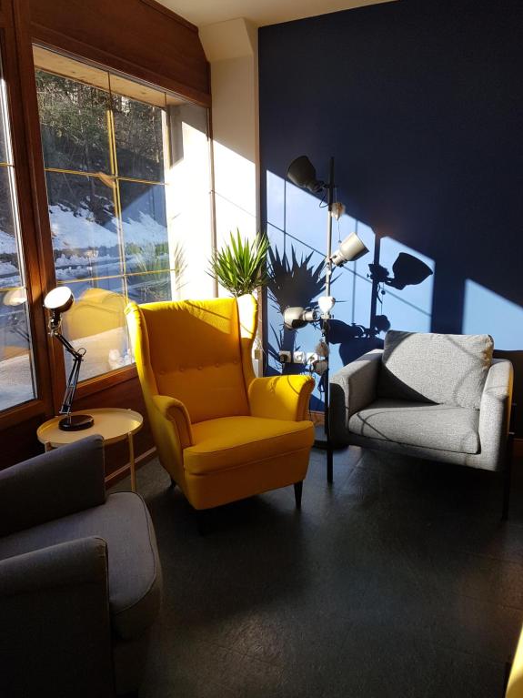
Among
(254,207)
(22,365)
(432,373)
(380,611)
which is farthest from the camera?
(254,207)

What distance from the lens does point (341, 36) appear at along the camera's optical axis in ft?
11.8

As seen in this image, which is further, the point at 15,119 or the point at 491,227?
the point at 491,227

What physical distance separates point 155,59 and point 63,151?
39.0 inches

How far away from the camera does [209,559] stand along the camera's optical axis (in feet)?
8.03

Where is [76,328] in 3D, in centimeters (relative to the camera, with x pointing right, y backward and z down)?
(-102, -301, -12)

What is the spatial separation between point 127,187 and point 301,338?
5.36ft

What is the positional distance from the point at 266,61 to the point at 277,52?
0.10 metres

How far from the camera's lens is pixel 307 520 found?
2.76 m

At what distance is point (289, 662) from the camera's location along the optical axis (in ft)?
6.10

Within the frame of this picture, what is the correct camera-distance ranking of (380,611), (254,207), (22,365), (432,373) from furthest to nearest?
(254,207), (432,373), (22,365), (380,611)

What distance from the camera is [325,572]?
233 centimetres

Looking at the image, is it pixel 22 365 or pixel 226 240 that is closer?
pixel 22 365

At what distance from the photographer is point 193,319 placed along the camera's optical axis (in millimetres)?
3127

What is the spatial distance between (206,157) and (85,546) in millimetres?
3204

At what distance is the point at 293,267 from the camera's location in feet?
13.2

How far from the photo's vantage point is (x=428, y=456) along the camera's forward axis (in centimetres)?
285

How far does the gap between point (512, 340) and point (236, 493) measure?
79.6 inches

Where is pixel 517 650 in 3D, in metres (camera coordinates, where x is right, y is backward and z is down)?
(0.63, -1.33, 0.73)

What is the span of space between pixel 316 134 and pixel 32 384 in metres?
2.51

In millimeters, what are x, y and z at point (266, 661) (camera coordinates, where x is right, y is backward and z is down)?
(16, -1865, 1070)

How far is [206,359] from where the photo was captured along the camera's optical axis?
3.15m

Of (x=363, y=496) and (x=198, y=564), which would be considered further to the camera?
(x=363, y=496)
